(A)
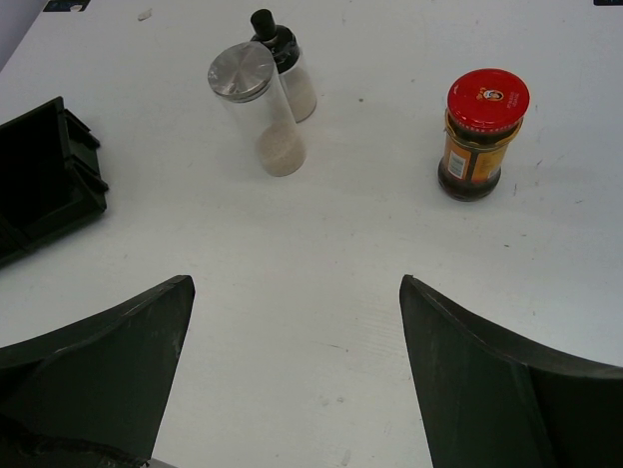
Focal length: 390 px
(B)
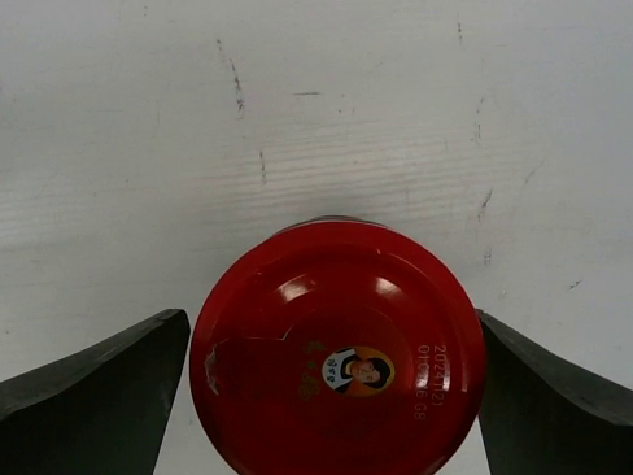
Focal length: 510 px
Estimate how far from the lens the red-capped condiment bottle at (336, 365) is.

approximately 10.7 cm

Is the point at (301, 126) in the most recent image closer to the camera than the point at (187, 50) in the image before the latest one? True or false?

true

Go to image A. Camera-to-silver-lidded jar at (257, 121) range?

approximately 41.4 cm

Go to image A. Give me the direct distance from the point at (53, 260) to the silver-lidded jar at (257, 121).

approximately 36.1 cm

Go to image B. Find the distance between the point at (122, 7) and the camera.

approximately 24.1 cm

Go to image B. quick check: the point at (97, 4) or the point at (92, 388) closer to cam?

the point at (92, 388)

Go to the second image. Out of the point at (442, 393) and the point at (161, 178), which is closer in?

the point at (442, 393)

